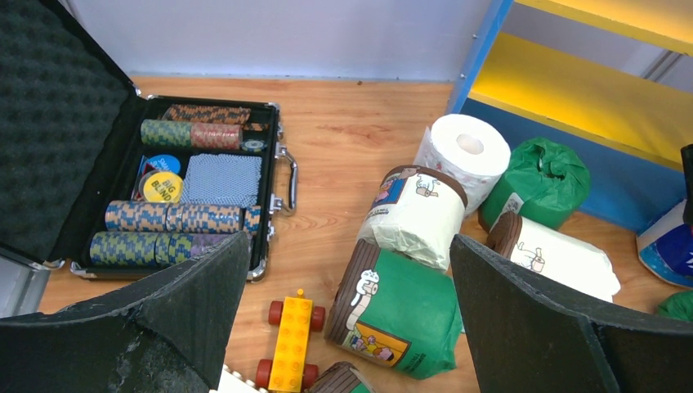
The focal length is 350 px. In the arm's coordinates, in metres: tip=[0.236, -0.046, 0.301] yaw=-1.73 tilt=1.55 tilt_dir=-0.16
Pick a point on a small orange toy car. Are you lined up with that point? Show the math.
Small orange toy car: at (284, 374)
Where the gripper would land if lowered straight down: (319, 376)
Gap right in the picture ~ -0.034 m
Gap up in the picture ~ 0.000 m
Picture right, in the arm's axes = (cos(yaw), sin(yaw)) = (cos(-1.73), sin(-1.73)) = (-0.159, -0.987)
Picture up, in the arm's axes = (-sin(yaw), cos(yaw)) = (0.987, -0.159)
Move = gap right * picture right + gap up * picture up = -0.034 * (-0.159, -0.987) + 0.000 * (0.987, -0.159) = (0.005, 0.034) m
New position = tip + move = (0.236, -0.046) + (0.005, 0.034) = (0.241, -0.012) m
Distance to move = sqrt(0.005**2 + 0.034**2) = 0.034 m
Lined up (within 0.02 m)? 0.034 >= 0.02, so no
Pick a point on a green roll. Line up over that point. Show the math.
Green roll: at (544, 183)
Where the gripper would land if lowered straight down: (319, 376)
Gap right in the picture ~ 0.261 m
Gap up in the picture ~ 0.204 m
Picture right, in the arm's axes = (cos(yaw), sin(yaw)) = (cos(-1.73), sin(-1.73)) = (-0.159, -0.987)
Picture up, in the arm's axes = (-sin(yaw), cos(yaw)) = (0.987, -0.159)
Move = gap right * picture right + gap up * picture up = 0.261 * (-0.159, -0.987) + 0.204 * (0.987, -0.159) = (0.160, -0.290) m
New position = tip + move = (0.236, -0.046) + (0.160, -0.290) = (0.396, -0.336) m
Distance to move = sqrt(0.160**2 + (-0.290)**2) = 0.331 m
Already lined up (within 0.02 m)? 0.331 >= 0.02, so no
